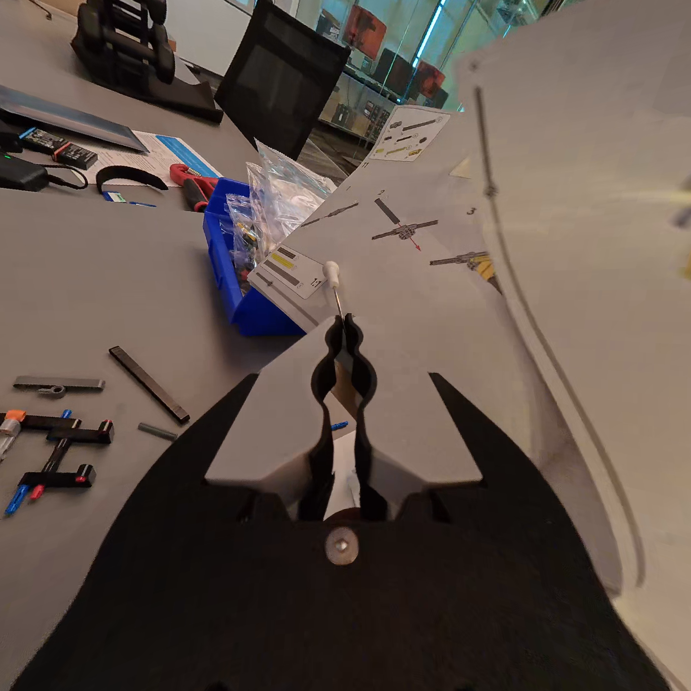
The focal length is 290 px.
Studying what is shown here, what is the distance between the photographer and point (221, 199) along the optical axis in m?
0.41

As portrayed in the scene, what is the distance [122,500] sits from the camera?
0.21 metres

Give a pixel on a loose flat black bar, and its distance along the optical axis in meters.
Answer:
[149,385], 0.266 meters

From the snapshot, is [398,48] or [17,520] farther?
[398,48]

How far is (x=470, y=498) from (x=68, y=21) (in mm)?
1568

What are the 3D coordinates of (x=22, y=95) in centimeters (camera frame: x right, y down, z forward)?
(-52.9, -40.9, 47.5)

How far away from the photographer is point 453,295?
0.14 m

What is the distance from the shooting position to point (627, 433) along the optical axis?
83 mm

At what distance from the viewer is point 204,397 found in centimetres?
29.0

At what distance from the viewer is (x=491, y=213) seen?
115mm

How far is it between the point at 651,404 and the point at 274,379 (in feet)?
0.36

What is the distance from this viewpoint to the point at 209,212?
413 mm

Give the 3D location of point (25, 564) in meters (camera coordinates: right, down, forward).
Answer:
(-0.193, 0.132, 0.175)

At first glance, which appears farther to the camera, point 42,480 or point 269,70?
point 269,70

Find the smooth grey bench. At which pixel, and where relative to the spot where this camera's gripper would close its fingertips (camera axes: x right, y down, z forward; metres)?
(112, 280), offset (-0.268, -0.060, 0.181)

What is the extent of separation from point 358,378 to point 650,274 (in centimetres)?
9.7

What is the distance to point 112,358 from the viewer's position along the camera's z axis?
276 millimetres

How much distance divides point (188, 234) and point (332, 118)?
5267 mm

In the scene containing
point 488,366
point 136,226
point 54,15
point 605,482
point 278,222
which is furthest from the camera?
point 54,15
